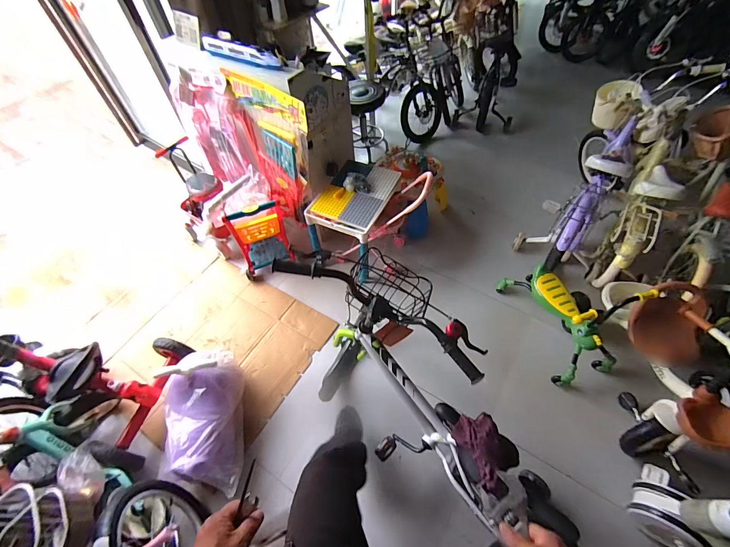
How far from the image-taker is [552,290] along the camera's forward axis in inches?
56.71

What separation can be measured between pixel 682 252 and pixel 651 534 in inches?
43.24

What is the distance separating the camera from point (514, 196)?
8.055ft

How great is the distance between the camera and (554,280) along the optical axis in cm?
145.1

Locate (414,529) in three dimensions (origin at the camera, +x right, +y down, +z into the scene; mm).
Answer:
(169, 876, 1149)

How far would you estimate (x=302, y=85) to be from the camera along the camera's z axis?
1.326 m

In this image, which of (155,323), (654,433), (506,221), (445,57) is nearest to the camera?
(654,433)

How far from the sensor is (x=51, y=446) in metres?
1.169

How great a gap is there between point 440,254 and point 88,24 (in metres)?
2.379

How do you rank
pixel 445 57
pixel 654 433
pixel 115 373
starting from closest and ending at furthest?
pixel 654 433
pixel 115 373
pixel 445 57

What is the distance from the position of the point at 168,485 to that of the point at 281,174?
1316 mm

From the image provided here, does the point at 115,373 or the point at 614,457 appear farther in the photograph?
the point at 115,373

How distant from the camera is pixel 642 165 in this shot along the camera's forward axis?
1.691 m

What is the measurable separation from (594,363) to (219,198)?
72.45 inches

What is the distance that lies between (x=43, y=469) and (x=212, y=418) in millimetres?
601

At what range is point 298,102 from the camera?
1258mm

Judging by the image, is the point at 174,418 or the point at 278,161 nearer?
the point at 174,418

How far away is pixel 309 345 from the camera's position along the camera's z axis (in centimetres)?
160.4

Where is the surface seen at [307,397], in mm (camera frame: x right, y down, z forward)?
(-250, 537, 1455)

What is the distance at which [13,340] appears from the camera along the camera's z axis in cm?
128.7

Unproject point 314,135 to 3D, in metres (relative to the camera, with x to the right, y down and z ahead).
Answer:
(-0.228, -0.627, 1.527)

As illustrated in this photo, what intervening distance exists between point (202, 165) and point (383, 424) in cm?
157.5
